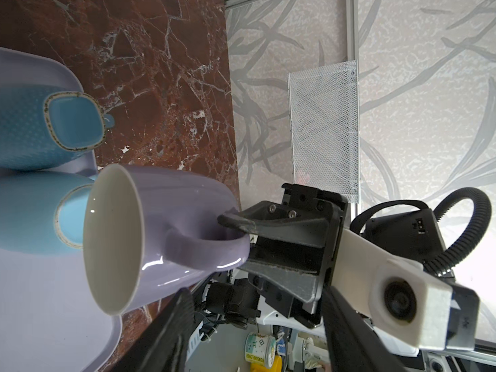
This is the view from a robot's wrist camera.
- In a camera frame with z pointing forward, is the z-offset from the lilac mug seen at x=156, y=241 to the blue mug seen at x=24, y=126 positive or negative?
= positive
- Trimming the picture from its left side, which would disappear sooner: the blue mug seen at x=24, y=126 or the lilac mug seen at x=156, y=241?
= the blue mug
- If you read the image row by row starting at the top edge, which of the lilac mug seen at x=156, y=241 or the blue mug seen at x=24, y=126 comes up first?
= the blue mug
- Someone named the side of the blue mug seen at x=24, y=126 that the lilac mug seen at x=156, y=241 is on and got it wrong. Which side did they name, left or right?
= left
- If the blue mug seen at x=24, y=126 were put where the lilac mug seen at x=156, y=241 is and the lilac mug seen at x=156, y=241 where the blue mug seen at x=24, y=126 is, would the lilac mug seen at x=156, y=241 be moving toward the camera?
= no
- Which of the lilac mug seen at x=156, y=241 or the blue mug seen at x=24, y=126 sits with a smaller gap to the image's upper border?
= the blue mug
